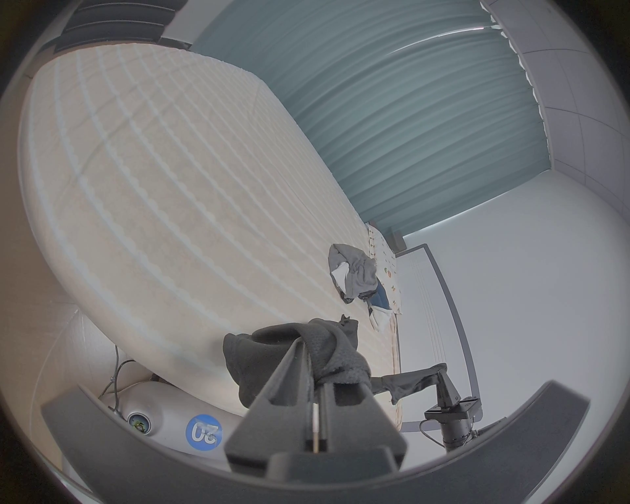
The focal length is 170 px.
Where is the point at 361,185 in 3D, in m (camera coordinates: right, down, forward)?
(0.470, -0.660, 1.609)

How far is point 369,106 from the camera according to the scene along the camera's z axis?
1151 mm

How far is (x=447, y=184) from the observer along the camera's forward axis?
4.525ft

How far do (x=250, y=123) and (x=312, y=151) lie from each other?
65.1 centimetres

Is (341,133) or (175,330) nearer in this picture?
(175,330)

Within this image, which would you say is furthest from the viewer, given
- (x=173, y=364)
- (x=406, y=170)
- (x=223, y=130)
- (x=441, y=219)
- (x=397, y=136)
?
(x=441, y=219)

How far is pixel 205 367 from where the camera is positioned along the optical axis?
0.203 m

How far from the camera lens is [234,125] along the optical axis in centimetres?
47.3

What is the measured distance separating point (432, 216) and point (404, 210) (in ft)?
1.088

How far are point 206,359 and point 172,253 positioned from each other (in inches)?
7.03

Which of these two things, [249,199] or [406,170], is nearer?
[249,199]

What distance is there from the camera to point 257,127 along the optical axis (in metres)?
0.600

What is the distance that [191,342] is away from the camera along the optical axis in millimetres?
204

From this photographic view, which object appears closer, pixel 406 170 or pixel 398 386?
pixel 398 386

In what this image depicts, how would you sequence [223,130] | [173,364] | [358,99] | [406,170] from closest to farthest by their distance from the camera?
[173,364]
[223,130]
[358,99]
[406,170]

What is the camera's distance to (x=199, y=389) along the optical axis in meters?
0.182

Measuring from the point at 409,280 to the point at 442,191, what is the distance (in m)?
1.004

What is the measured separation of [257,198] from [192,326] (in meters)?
0.358

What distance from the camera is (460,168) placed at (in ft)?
4.066

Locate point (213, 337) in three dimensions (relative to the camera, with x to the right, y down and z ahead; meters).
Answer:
(-0.164, 0.141, 0.236)

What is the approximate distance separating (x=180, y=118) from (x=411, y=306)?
1548 mm

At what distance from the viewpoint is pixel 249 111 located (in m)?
0.591

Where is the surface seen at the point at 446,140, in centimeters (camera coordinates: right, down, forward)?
(120.8, -101.3, 113.8)
